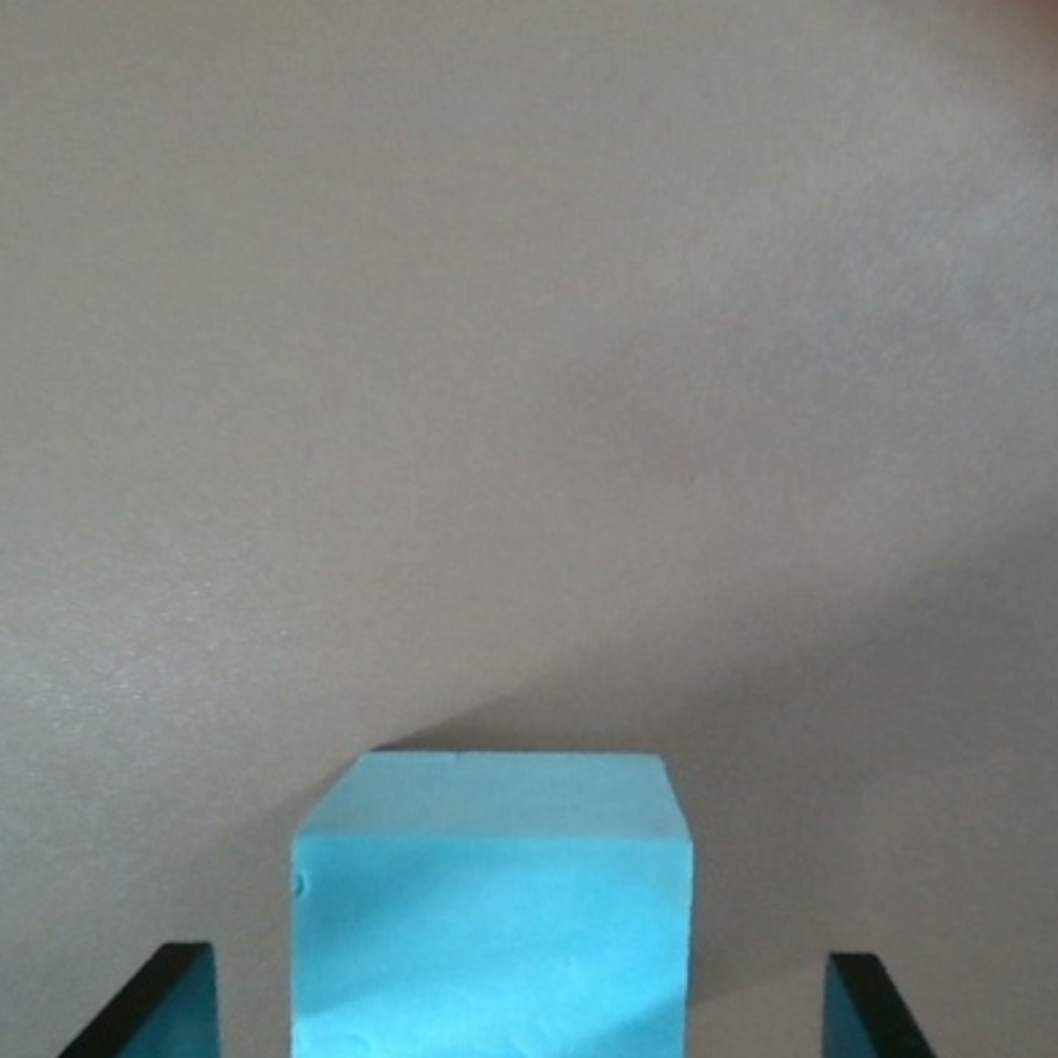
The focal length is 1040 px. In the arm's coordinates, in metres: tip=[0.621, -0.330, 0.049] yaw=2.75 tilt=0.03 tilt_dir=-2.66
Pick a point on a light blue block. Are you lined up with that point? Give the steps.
Light blue block: at (491, 902)
Spot straight below the gripper: (521, 1004)
Gap right in the picture ≈ -0.004 m
Gap up in the picture ≈ 0.020 m
Picture right, in the arm's axes = (cos(yaw), sin(yaw)) = (cos(2.75), sin(2.75)) = (-0.924, 0.382)
Picture up, in the arm's axes = (-sin(yaw), cos(yaw)) = (-0.382, -0.924)
Move = gap right × picture right + gap up × picture up = -0.004 × (-0.924, 0.382) + 0.020 × (-0.382, -0.924) = (-0.004, -0.020) m
New position = tip + move = (0.621, -0.330) + (-0.004, -0.020) = (0.617, -0.350) m
Length of the move = √((-0.004)² + (-0.020)²) = 0.02040 m
Lined up (within 0.02 m)? 0.02040 ≥ 0.02, so no
